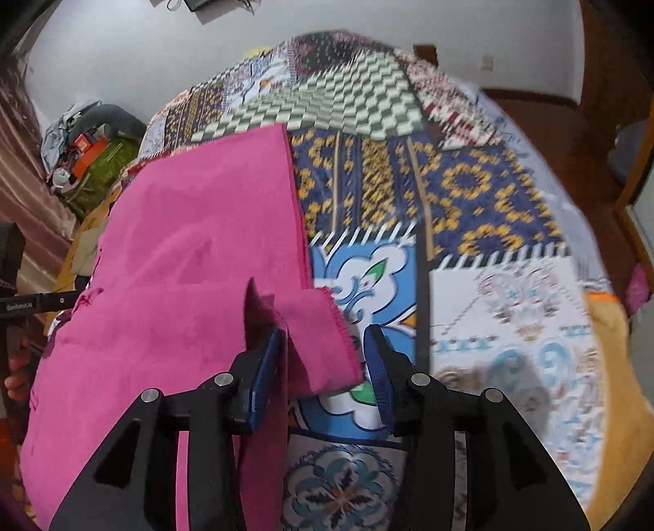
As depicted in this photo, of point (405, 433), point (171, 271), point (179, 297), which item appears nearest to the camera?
point (405, 433)

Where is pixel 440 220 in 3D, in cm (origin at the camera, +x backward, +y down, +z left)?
(-15.6, -3.5, -8.2)

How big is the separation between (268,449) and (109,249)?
24.1cm

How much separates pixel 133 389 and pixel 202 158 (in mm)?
210

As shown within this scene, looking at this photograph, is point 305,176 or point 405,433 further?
point 305,176

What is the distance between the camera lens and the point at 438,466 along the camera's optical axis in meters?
0.042

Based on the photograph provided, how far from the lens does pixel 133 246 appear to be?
0.185 m

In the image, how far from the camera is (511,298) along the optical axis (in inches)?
4.01

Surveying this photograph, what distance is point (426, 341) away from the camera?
0.379ft

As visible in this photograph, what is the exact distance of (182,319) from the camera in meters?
0.109

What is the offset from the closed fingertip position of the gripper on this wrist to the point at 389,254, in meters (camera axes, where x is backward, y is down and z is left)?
(-0.030, -0.047, -0.044)

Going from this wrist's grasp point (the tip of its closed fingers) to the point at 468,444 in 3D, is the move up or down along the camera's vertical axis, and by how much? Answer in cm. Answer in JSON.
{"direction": "down", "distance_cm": 2.0}

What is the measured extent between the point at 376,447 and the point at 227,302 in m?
0.103

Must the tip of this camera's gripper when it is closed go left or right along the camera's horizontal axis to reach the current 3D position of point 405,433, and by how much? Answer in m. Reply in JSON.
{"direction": "right", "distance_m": 0.026}

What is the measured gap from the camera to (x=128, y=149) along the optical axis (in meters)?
1.162

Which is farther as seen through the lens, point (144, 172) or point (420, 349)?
point (144, 172)

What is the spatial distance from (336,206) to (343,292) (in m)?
0.072

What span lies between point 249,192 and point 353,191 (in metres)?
0.085

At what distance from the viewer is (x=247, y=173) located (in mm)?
201

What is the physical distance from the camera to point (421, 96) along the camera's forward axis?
0.213m

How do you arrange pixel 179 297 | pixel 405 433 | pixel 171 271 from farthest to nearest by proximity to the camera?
pixel 171 271 > pixel 179 297 > pixel 405 433

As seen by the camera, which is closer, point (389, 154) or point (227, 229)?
point (227, 229)

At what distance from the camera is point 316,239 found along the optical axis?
192mm

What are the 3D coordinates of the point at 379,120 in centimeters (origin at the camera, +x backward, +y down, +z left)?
(-23.2, -16.2, -6.5)

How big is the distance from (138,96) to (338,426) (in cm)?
183.4

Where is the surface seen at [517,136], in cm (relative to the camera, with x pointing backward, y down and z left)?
(-17.5, -14.3, -20.8)

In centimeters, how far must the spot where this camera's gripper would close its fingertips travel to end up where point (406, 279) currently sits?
6.1
